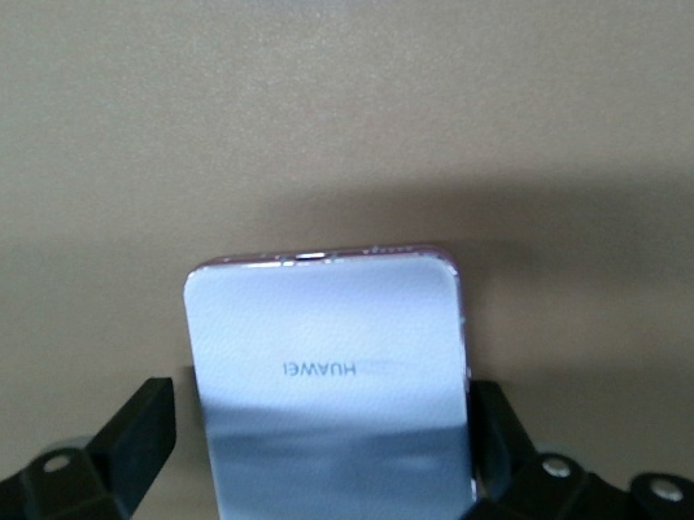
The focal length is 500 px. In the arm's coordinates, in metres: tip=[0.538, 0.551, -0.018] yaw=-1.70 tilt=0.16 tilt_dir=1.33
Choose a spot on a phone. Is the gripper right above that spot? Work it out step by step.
Phone: at (328, 357)
Where the gripper would land: (326, 393)
Offset right in the image ≈ 0.008 m
Offset up in the image ≈ 0.026 m
Image right, in the arm's axes = (cos(yaw), sin(yaw)) = (cos(-1.70), sin(-1.70)) = (-0.129, -0.992)
Image up, in the arm's axes = (-sin(yaw), cos(yaw)) = (0.992, -0.129)
Move = offset right · image right + offset up · image up = 0.008 · (-0.129, -0.992) + 0.026 · (0.992, -0.129) = (0.025, -0.011) m
New position = tip + move = (0.538, 0.551) + (0.025, -0.011) = (0.563, 0.540) m
Distance to move = √(0.025² + (-0.011)²) = 0.027 m
Lined up (within 0.02 m)? 0.027 ≥ 0.02, so no
